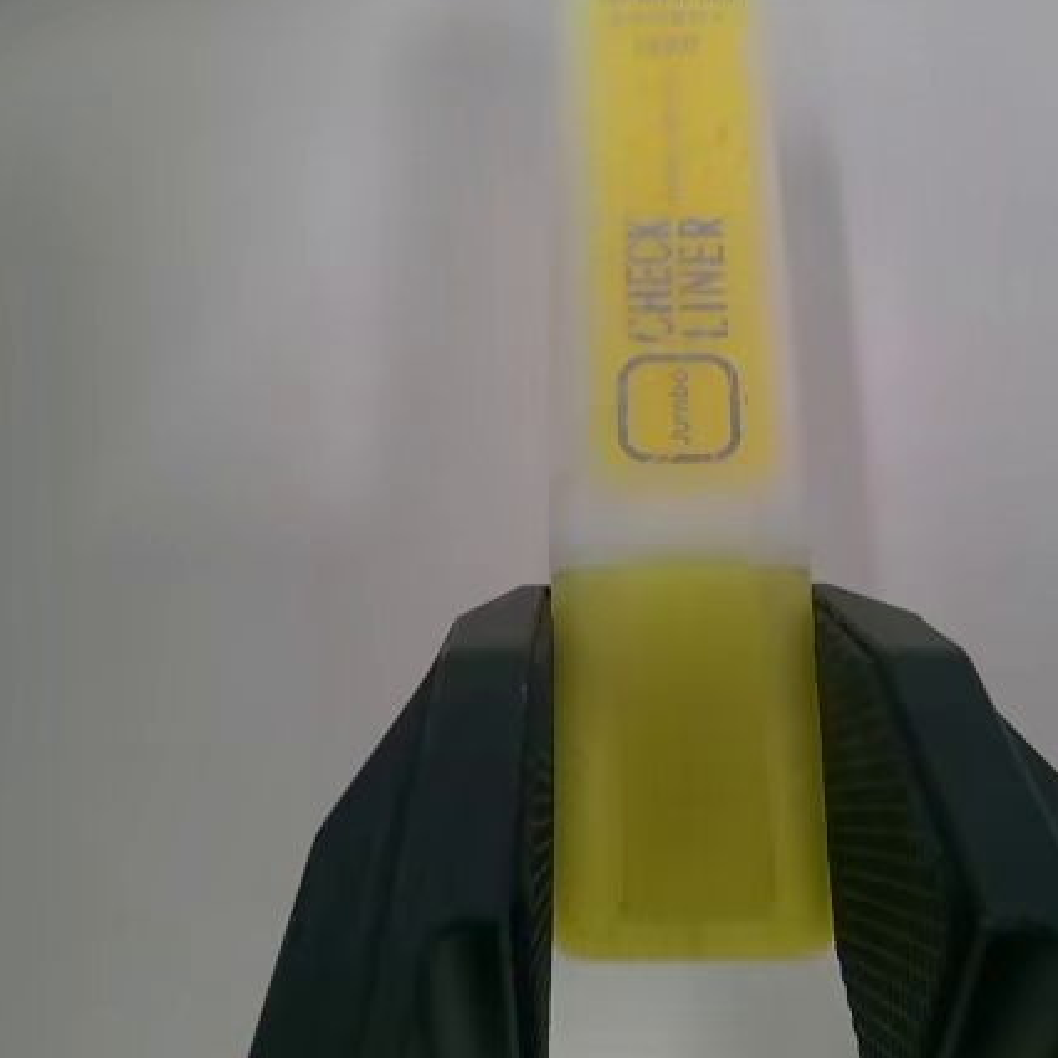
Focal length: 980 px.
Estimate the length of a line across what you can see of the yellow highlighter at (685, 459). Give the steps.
Physical span ≈ 2.2 cm
Endpoints: (558, 461), (797, 458)
Span in the image = √((797 − 558)² + (461 − 458)²) = 239 px
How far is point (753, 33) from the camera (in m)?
0.102
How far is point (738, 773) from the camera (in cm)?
8.3
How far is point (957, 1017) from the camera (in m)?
0.061
